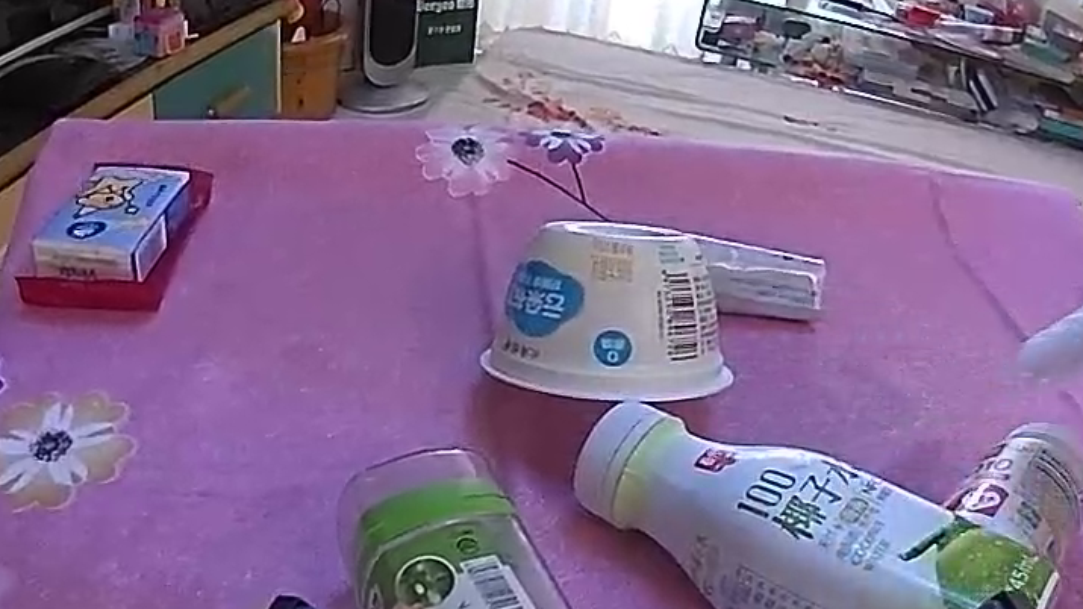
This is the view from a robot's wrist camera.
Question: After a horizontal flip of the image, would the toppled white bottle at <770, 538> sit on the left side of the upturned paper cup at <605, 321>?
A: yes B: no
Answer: A

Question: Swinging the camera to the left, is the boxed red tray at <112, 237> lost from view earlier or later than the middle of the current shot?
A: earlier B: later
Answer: B

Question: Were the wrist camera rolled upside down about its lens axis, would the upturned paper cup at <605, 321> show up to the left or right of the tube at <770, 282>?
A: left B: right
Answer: B

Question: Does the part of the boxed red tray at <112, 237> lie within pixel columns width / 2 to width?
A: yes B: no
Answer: B

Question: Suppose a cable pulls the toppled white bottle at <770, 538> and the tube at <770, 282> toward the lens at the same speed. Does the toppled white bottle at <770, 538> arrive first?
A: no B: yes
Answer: B

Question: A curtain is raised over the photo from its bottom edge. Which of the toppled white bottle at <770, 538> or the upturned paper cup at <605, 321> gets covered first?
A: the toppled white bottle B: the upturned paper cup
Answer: A

